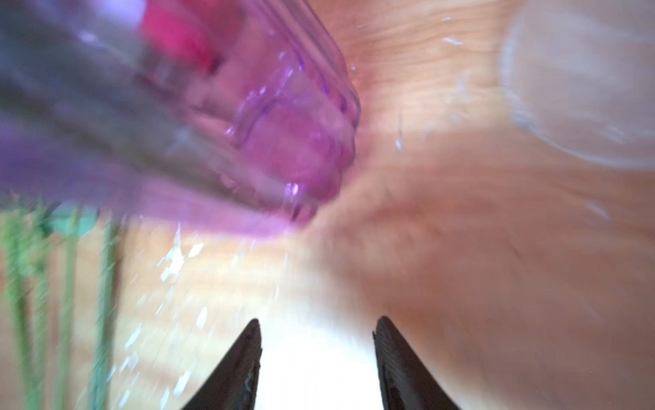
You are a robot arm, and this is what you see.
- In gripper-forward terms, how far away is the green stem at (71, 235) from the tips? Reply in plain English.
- Projected onto the approach axis, the distance from the fingertips to the green stem at (71, 235) comes to 137 mm.
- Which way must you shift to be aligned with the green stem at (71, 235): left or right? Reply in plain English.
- To grasp the green stem at (71, 235), the jaws have to slide left.
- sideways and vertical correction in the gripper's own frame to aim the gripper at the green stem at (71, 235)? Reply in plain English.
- The sideways and vertical offset from the gripper's axis to the green stem at (71, 235) is 255 mm to the left and 52 mm down.
